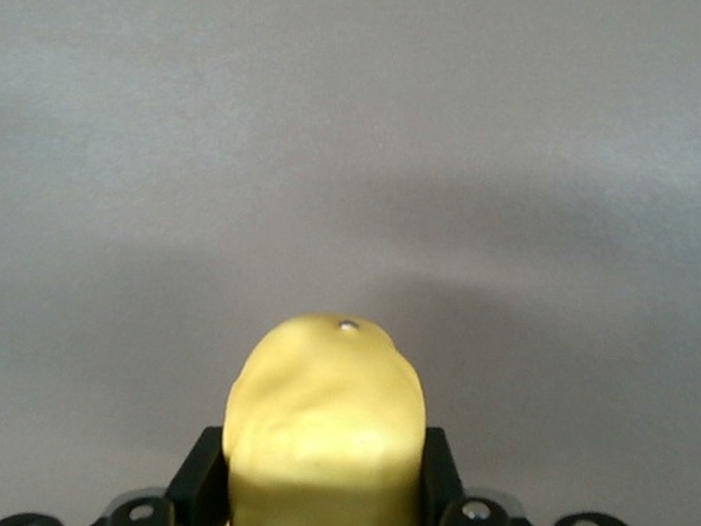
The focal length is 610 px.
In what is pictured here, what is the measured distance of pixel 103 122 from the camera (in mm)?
256

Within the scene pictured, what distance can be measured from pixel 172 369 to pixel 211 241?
61 mm

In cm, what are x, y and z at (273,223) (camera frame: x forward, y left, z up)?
(26.1, 3.3, 1.7)

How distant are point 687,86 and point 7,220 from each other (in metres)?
0.295

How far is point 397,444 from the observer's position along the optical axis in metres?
0.136

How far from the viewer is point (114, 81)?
0.832ft

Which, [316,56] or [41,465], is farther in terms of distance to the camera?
[41,465]

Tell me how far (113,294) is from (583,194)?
208mm

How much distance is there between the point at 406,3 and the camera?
244 mm

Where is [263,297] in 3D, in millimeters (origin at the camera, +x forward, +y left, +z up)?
(266, 38, -15)

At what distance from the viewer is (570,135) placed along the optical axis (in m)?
0.250

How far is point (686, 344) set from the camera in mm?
263

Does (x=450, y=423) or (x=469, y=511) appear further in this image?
(x=450, y=423)

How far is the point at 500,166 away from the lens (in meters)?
0.253

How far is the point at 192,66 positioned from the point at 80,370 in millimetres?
144

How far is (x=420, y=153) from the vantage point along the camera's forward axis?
0.832 ft

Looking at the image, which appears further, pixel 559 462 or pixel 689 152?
pixel 559 462

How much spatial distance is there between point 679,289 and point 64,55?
0.921 feet

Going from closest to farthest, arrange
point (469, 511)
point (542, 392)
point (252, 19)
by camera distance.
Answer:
point (469, 511)
point (252, 19)
point (542, 392)

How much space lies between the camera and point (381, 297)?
0.867ft

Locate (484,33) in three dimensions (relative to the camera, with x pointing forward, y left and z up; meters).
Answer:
(0.245, -0.055, 0.094)

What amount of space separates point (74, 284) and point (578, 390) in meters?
0.228

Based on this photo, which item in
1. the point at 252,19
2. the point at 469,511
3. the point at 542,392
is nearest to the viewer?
the point at 469,511
